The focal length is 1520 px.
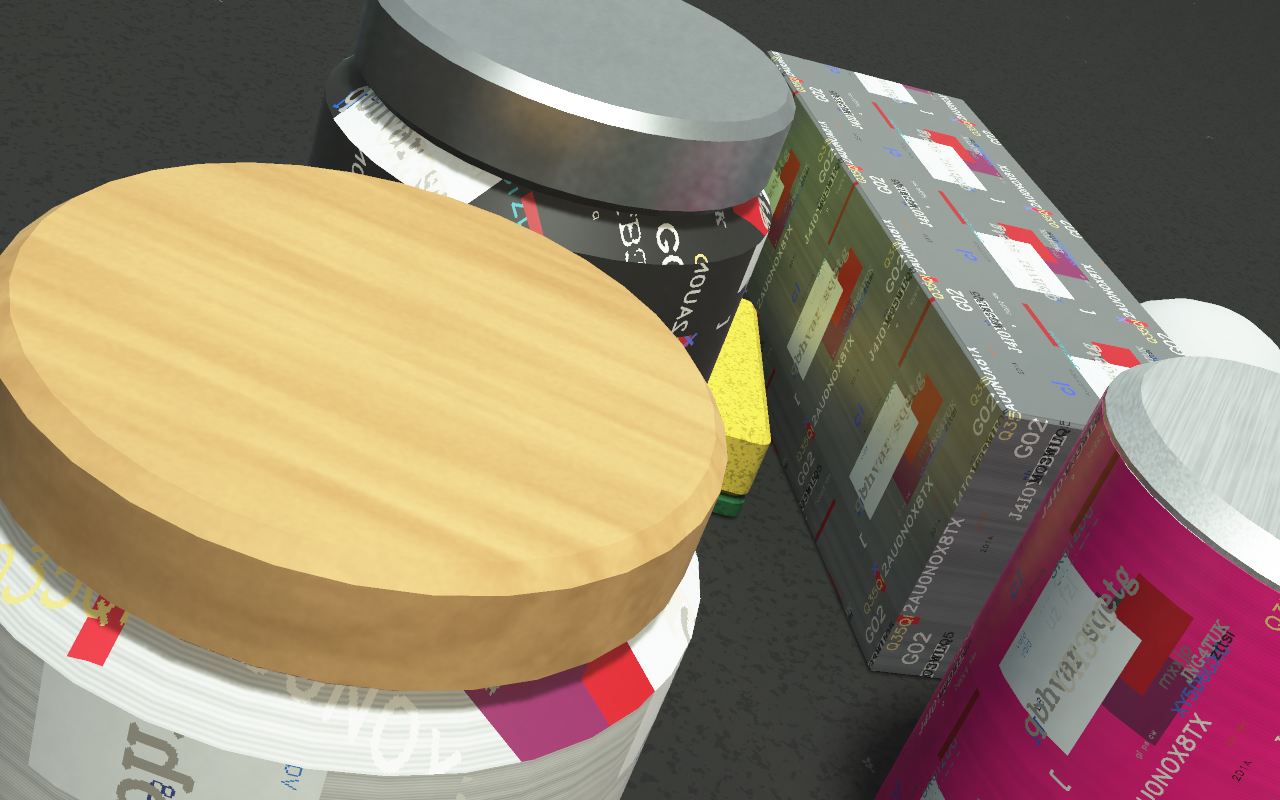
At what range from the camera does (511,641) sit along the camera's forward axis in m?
0.132

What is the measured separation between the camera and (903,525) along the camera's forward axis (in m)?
0.337

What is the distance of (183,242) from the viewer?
0.155 m

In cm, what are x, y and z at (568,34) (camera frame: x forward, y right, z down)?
(22.0, -1.0, -5.3)

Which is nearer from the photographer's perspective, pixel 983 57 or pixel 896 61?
pixel 896 61

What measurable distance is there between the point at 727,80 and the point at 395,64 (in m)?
0.050

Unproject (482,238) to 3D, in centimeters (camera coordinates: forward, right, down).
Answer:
(17.7, -1.8, -1.9)

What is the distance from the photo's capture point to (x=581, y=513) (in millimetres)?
138

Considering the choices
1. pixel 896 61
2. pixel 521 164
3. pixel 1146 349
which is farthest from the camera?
pixel 896 61

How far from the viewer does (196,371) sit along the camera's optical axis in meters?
0.137

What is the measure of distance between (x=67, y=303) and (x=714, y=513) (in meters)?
0.248

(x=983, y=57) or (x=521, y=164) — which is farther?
(x=983, y=57)

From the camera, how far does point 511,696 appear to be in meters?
0.138

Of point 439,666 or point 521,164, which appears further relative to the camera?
point 521,164

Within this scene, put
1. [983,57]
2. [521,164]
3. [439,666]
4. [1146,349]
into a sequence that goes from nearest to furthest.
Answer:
[439,666] < [521,164] < [1146,349] < [983,57]

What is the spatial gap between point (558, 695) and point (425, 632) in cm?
1.9

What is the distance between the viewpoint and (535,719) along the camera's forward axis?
0.139 metres

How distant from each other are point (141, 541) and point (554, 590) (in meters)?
0.034

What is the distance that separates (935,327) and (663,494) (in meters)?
0.205

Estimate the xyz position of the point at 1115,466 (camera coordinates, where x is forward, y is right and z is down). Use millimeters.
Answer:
(230, 72, 10)

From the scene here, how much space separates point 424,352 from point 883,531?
0.211 meters

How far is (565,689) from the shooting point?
0.466ft

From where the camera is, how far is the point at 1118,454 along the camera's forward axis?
0.229 metres
